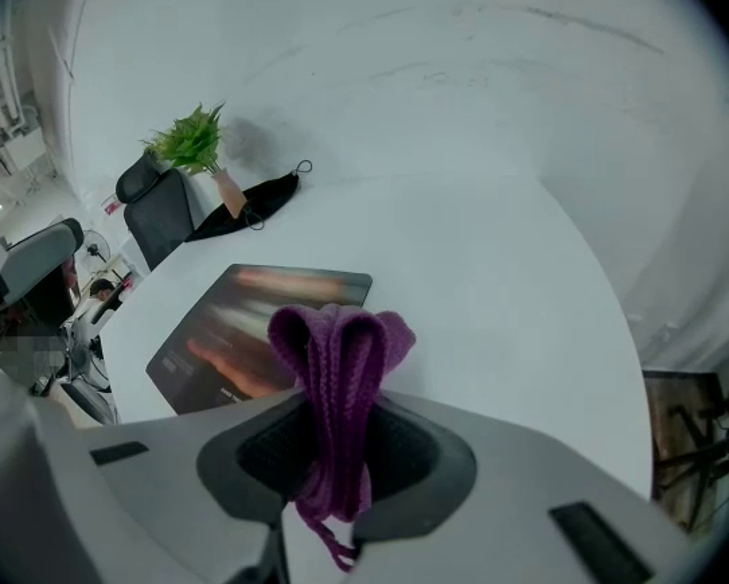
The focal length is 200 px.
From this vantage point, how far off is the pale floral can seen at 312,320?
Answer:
Not in this picture.
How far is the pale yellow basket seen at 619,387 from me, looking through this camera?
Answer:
No pale yellow basket in view.
At what distance from the camera does the spot at pixel 491,191 appear?
Answer:
29.3 cm.
depth from camera for the cloth seen at 339,345
Answer:
9.1 cm.
